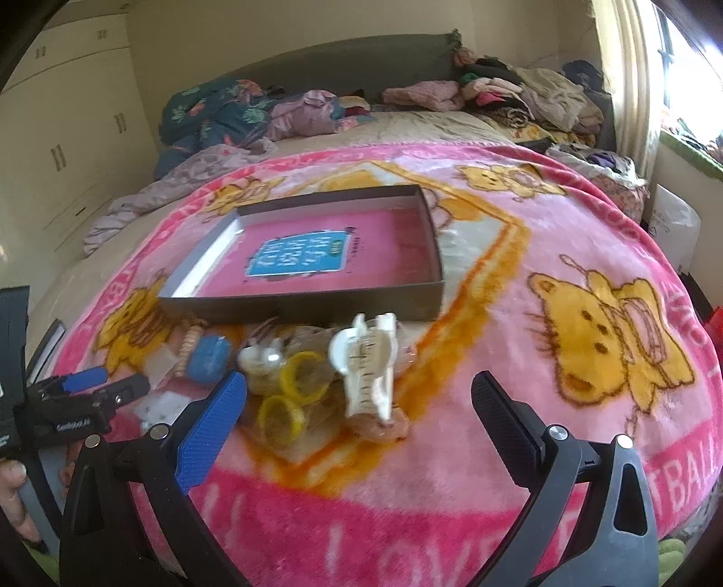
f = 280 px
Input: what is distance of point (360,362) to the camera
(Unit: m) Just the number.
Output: 0.164
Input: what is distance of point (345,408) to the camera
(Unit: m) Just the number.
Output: 0.191
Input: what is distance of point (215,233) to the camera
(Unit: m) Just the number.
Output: 0.371
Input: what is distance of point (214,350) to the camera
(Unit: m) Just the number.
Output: 0.212
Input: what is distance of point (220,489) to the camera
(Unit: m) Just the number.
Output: 0.151
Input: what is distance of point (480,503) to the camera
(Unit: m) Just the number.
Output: 0.123
